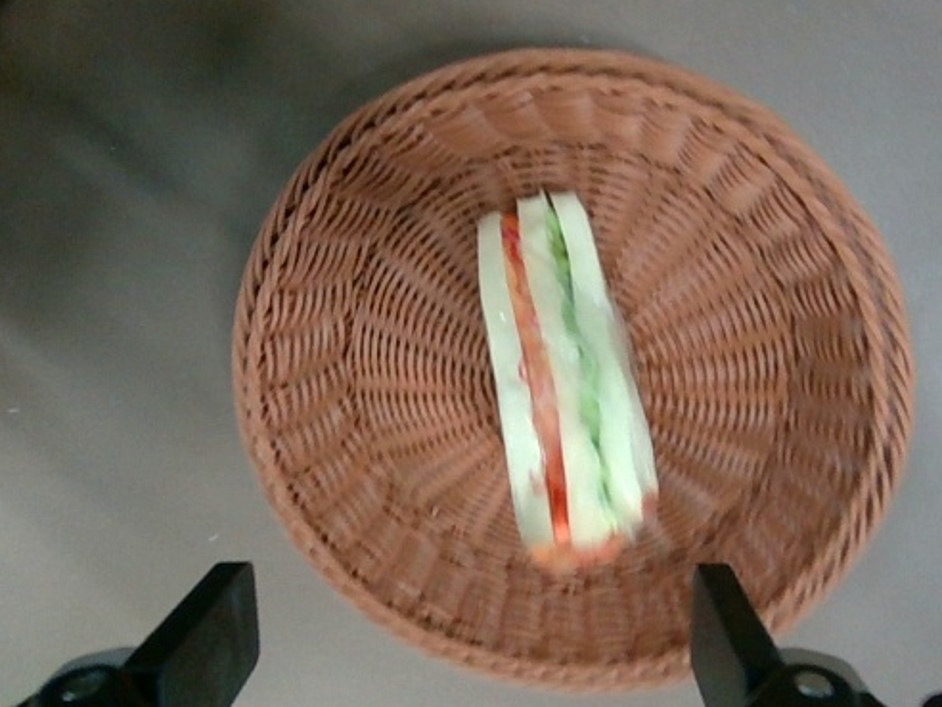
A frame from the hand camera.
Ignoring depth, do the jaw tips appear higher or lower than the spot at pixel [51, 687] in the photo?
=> Higher
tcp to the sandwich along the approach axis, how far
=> 11.9 centimetres
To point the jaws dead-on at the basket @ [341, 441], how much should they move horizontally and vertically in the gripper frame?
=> Left: 8.6 centimetres, then down: 3.8 centimetres
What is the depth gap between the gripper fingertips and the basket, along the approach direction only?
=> 21.4 centimetres
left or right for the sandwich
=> Right
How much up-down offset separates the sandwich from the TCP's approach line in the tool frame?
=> Up: 1.6 centimetres
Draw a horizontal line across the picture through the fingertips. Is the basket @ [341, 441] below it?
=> No
